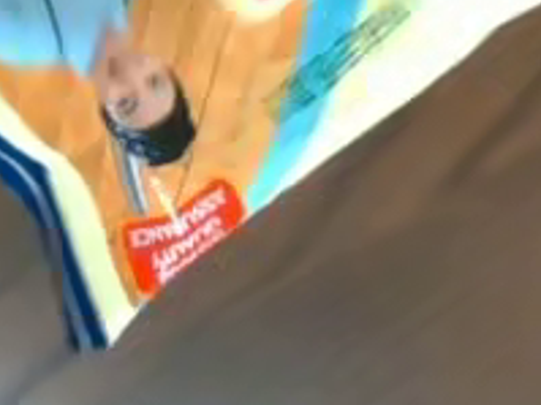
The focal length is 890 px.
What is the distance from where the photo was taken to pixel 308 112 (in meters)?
0.192

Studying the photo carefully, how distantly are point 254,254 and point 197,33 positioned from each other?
67 millimetres

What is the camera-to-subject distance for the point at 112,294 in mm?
190

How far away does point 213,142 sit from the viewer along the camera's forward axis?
0.183m

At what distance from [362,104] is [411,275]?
5.8 cm

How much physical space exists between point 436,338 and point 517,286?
0.089 feet

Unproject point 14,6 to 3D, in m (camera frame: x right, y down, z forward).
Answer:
(-0.048, -0.037, 0.163)

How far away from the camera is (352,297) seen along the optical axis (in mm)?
233

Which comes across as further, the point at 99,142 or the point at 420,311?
the point at 420,311

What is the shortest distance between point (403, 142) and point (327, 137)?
40 mm

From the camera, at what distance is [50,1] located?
6.46 inches

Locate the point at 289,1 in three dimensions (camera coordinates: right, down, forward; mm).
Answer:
(4, -41, 182)

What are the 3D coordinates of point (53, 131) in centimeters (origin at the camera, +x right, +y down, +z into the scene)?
(-4.4, -1.4, 17.4)

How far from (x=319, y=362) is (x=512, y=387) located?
59 mm

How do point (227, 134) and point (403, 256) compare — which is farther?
point (403, 256)

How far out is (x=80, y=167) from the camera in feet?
0.583

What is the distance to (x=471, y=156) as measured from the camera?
0.777ft

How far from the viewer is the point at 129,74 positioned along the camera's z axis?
17.3 cm

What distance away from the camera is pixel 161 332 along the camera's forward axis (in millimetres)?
218

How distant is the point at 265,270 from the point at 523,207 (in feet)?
0.241

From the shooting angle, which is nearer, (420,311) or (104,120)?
(104,120)
